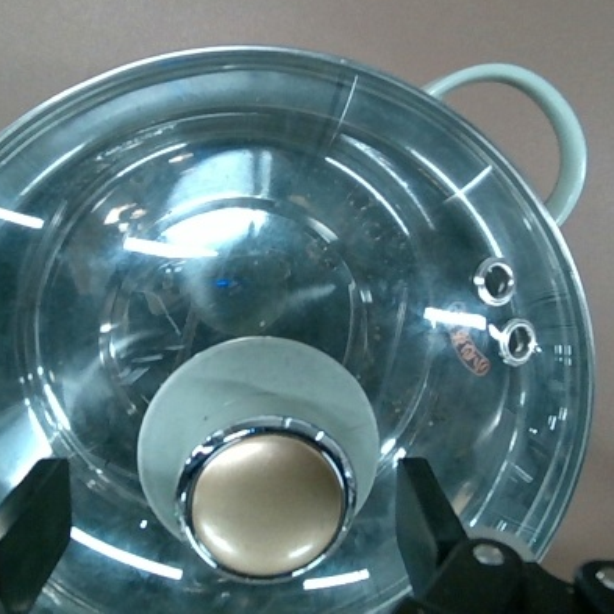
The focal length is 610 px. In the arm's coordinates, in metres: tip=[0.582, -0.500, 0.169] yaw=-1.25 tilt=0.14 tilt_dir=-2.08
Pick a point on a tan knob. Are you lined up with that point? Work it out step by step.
Tan knob: at (269, 497)
Where the gripper would land: (234, 474)
Gap right in the picture ≈ 0.009 m
Gap up in the picture ≈ 0.007 m (measured parallel to the ground, though from here the point appears below the landing spot)
Picture right, in the arm's axes = (cos(yaw), sin(yaw)) = (cos(-1.25), sin(-1.25)) = (0.315, -0.949)
Picture up, in the arm's axes = (-sin(yaw), cos(yaw)) = (0.949, 0.315)
Move = gap right · picture right + gap up · picture up = 0.009 · (0.315, -0.949) + 0.007 · (0.949, 0.315) = (0.009, -0.006) m
Goal = tip + move = (0.582, -0.500) + (0.009, -0.006) = (0.591, -0.506) m
Distance to move = √(0.009² + (-0.006)²) = 0.011 m
Lined up (within 0.02 m)? 0.011 < 0.02, so yes
